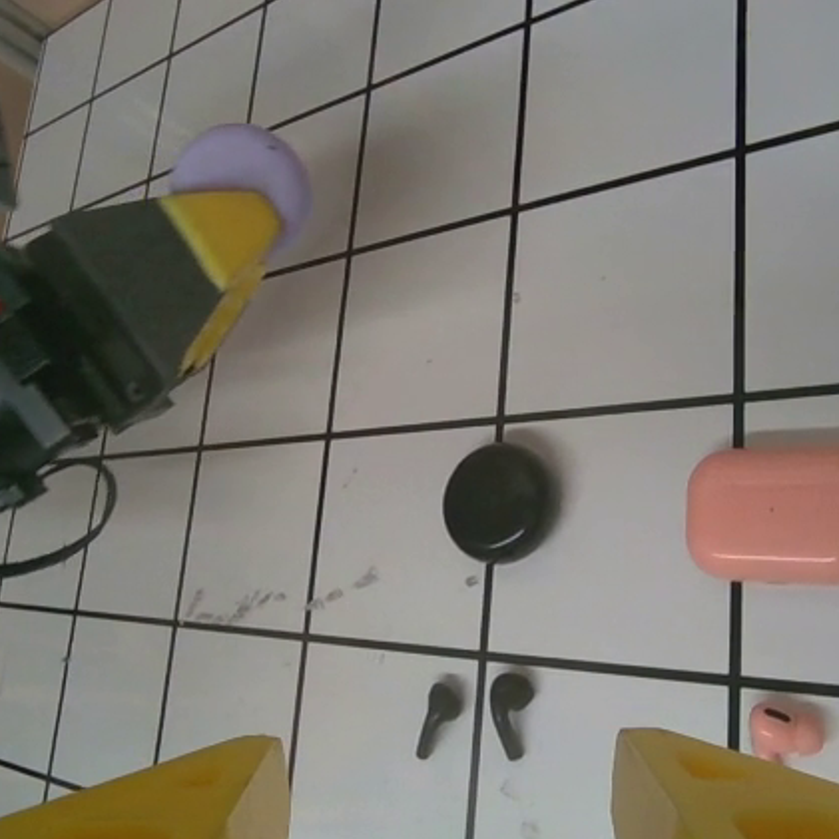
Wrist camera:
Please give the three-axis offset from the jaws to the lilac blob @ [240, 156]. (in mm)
From the current fingertip position, the lilac blob @ [240, 156] is reached by moving 69 millimeters left, 52 millimeters up and 225 millimeters forward.

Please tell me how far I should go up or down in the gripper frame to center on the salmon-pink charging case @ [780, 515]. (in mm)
In the gripper's own frame, the vertical correction needed to align with the salmon-pink charging case @ [780, 515] is 48 millimeters down.

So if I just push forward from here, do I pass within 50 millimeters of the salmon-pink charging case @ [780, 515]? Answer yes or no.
No

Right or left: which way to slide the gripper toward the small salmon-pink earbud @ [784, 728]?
To grasp the small salmon-pink earbud @ [784, 728], the jaws have to slide right.

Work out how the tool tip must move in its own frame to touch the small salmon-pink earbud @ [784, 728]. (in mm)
The fingertips will meet the small salmon-pink earbud @ [784, 728] after a gripper-frame move of 107 millimeters right, 105 millimeters down and 116 millimeters forward.

